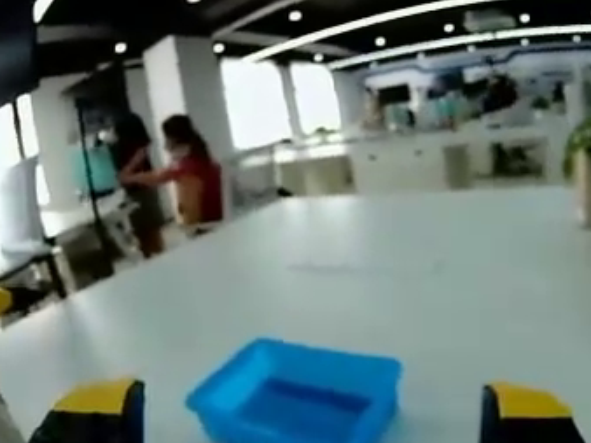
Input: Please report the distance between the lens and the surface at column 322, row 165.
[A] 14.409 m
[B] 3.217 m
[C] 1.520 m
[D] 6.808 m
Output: B
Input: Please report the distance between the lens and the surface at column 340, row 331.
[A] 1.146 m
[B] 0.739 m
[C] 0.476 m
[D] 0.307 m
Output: C
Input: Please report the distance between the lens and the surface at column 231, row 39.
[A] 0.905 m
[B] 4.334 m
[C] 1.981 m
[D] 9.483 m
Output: B
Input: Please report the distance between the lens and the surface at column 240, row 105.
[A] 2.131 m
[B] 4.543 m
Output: B
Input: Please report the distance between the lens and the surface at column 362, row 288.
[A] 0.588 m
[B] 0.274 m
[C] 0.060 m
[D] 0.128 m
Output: A
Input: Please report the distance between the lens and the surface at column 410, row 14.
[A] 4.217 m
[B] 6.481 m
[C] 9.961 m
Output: A
